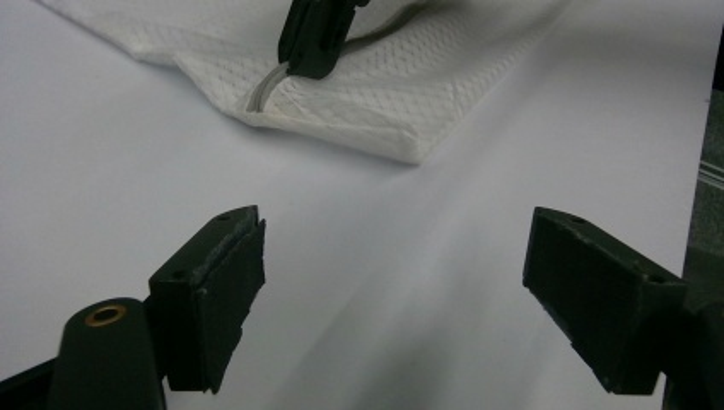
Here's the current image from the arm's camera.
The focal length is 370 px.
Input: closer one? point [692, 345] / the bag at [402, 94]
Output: point [692, 345]
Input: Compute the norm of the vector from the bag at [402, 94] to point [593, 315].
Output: roughly 6.2 inches
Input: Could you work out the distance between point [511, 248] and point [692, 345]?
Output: roughly 3.8 inches
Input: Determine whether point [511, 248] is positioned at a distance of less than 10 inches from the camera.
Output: yes
